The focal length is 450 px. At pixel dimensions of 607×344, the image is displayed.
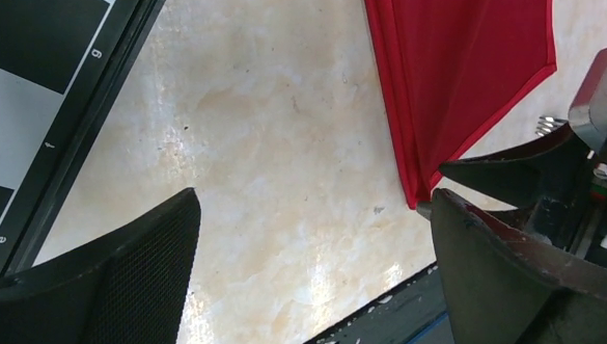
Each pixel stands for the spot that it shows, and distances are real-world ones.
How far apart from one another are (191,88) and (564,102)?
18.10 inches

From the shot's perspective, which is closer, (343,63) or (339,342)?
(343,63)

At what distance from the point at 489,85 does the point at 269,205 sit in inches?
8.98

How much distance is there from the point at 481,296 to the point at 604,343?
4.5 cm

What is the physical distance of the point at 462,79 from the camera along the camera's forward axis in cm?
34.0

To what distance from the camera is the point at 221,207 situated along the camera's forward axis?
237 mm

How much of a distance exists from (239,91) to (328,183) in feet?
0.30

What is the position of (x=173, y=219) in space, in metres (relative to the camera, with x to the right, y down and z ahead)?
(-0.035, 0.013, 0.123)

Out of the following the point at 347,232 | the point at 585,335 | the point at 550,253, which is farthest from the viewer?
the point at 347,232

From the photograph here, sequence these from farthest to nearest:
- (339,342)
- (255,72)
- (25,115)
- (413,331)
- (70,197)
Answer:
1. (413,331)
2. (339,342)
3. (255,72)
4. (70,197)
5. (25,115)

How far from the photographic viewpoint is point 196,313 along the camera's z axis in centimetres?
24.8

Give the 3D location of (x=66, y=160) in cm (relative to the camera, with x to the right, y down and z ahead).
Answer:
(-8.4, -0.4, 16.1)

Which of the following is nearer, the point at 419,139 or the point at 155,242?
the point at 155,242

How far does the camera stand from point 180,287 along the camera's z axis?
0.423ft

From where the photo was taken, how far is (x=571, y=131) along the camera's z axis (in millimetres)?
217

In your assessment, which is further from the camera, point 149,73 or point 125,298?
point 149,73

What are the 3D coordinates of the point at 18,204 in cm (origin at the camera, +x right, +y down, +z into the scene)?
(-9.7, 1.1, 15.5)

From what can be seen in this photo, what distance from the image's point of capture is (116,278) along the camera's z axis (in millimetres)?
89

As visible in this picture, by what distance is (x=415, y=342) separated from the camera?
0.41 metres

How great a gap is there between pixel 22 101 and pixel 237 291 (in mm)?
156

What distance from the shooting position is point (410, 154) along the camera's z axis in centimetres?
31.7

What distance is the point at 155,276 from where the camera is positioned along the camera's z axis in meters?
0.11

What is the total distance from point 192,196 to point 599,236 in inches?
6.63
